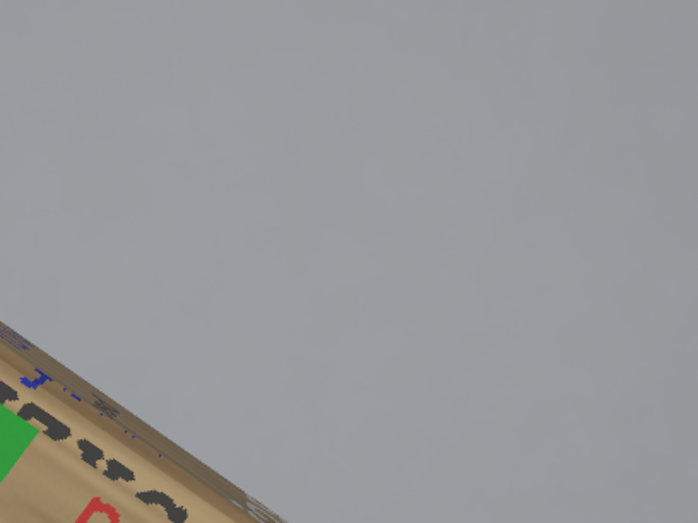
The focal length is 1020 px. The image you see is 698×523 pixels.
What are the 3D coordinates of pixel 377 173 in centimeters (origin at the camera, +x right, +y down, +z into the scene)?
(2.6, -7.9, 92.5)

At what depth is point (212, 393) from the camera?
35.23 inches

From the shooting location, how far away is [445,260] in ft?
3.046

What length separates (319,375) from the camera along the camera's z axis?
2.978ft

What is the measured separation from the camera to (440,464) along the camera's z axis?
0.917 meters

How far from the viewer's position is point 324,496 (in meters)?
0.902

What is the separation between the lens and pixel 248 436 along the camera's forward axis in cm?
89.7

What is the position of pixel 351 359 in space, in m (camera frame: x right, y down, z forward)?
(0.002, 0.088, 0.912)

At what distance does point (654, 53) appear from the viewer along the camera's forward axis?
0.965m

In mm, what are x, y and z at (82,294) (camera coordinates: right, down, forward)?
(-229, 29, 886)

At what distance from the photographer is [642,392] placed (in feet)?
3.102

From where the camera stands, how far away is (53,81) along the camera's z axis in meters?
0.893
